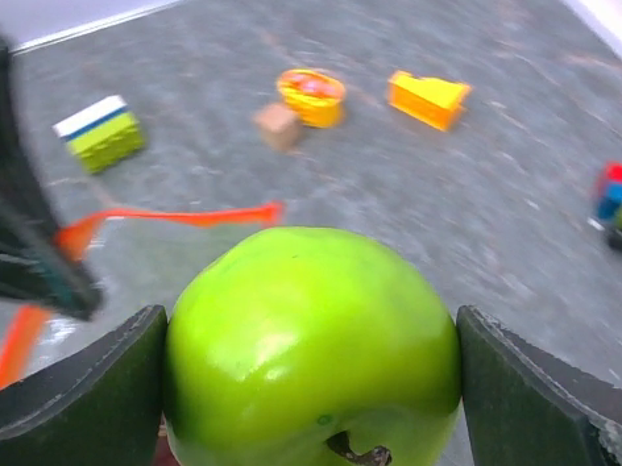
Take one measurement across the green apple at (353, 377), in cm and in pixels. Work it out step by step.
True span ≈ 6.8 cm
Edges: (166, 377), (460, 377)
Span in the image = 460 - 166 = 294 px
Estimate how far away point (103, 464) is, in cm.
9.7
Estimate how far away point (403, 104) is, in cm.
57.2
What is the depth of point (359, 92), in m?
0.595
